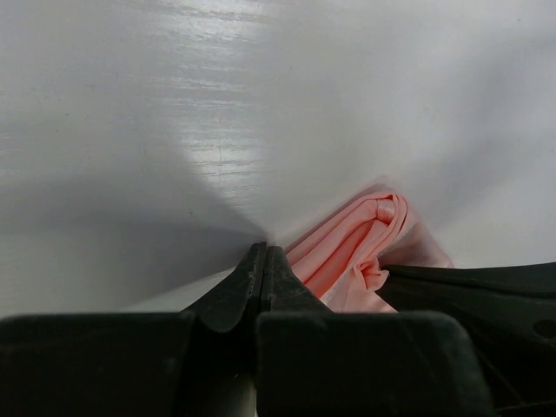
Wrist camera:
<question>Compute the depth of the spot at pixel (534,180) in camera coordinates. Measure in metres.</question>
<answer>0.271</answer>
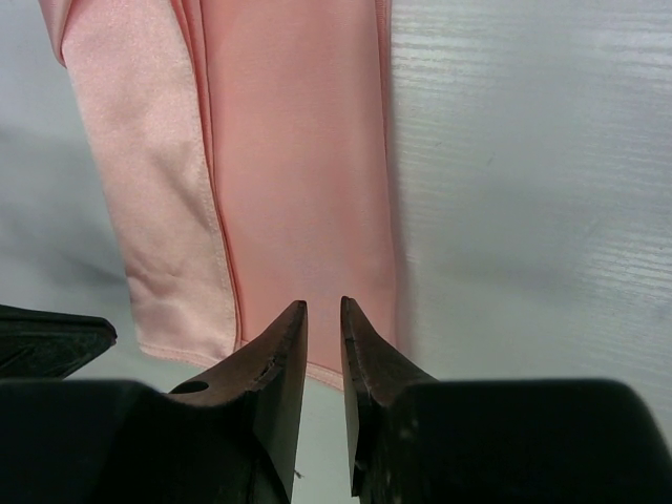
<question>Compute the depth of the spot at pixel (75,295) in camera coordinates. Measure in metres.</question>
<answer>0.307</answer>
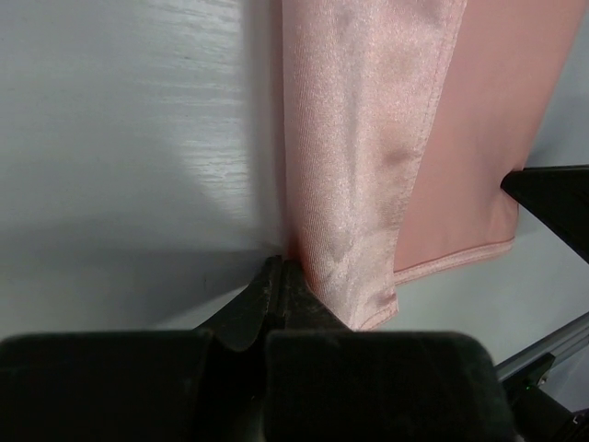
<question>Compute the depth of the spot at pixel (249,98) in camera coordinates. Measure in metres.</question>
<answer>0.114</answer>
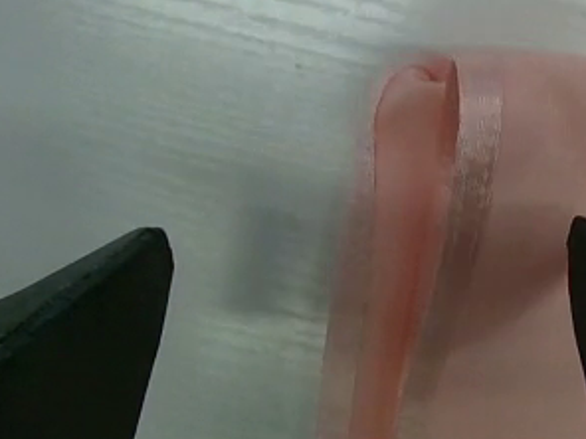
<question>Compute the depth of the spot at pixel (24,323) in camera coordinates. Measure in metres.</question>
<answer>0.102</answer>
